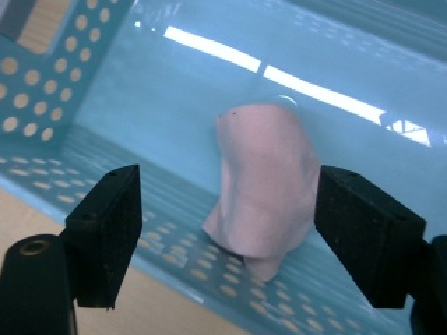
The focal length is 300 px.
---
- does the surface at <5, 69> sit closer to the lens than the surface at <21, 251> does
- No.
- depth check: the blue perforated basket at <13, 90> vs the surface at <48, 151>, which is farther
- The surface at <48, 151>.
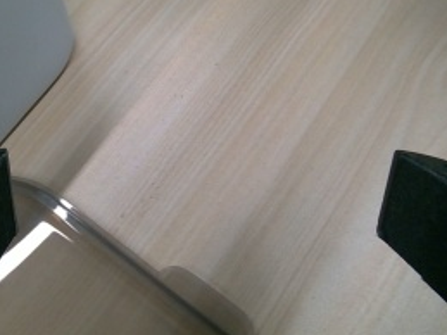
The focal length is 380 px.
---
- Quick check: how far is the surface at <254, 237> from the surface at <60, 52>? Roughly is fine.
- About 13 cm.
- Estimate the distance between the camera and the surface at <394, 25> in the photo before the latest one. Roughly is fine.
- About 20 cm.
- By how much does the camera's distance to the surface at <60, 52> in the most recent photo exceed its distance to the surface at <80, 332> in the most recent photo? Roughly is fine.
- About 3 cm.
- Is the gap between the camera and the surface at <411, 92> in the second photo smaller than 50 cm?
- Yes.
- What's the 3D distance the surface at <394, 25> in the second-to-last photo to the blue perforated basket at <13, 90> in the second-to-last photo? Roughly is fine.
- About 24 cm.
